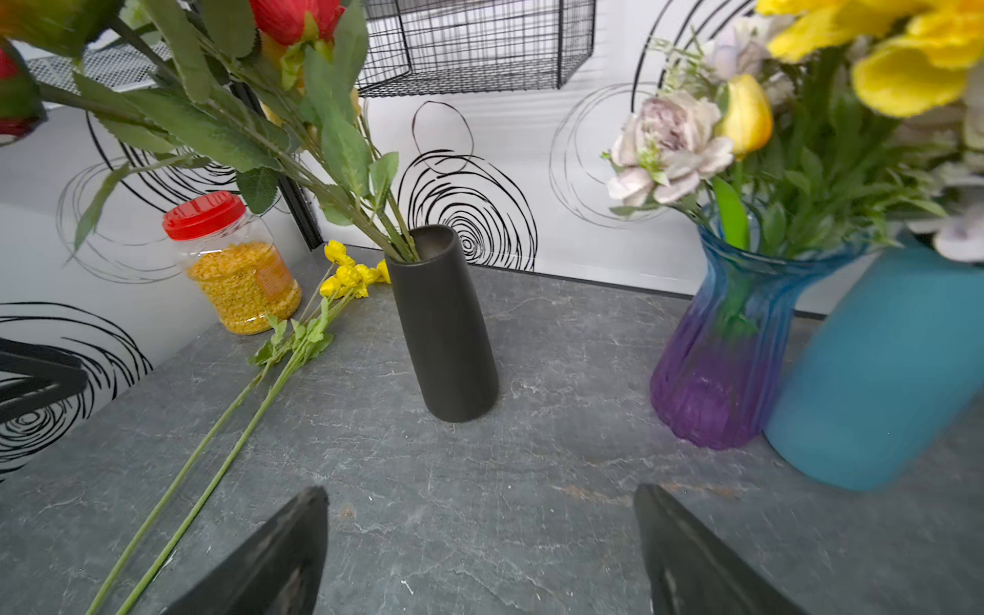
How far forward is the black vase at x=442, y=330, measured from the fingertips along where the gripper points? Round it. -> 9 inches.
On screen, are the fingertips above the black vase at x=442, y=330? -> No.
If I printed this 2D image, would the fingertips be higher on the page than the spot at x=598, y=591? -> Yes.
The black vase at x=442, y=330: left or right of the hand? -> Left.
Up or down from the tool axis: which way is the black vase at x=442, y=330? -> Down.
